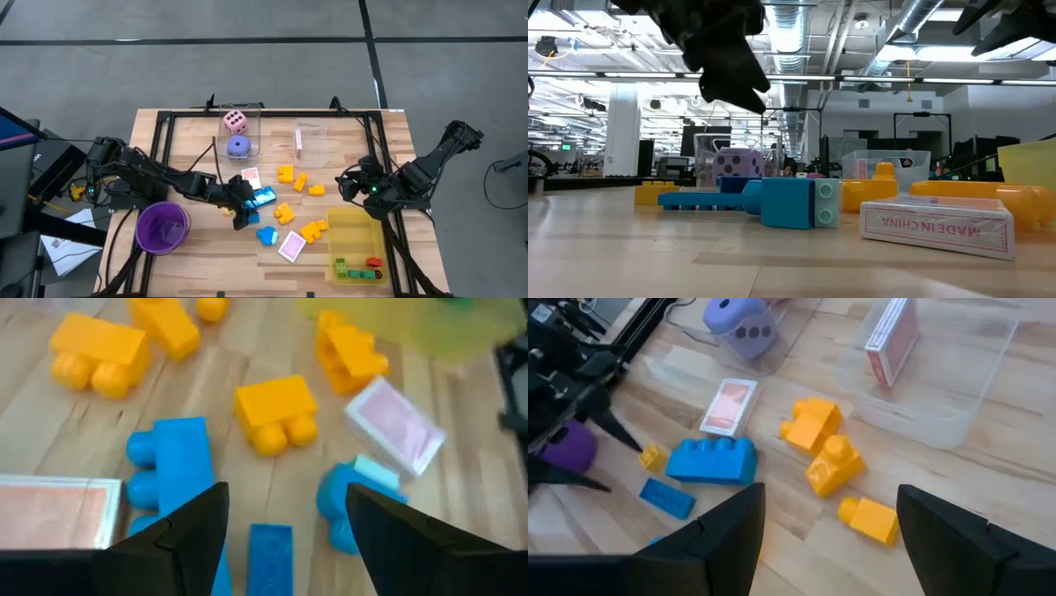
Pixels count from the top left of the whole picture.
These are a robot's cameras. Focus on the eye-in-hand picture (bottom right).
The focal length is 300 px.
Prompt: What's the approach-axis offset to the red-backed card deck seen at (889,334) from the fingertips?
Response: Looks like 24.6 cm.

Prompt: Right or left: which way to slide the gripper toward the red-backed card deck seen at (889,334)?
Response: That's right.

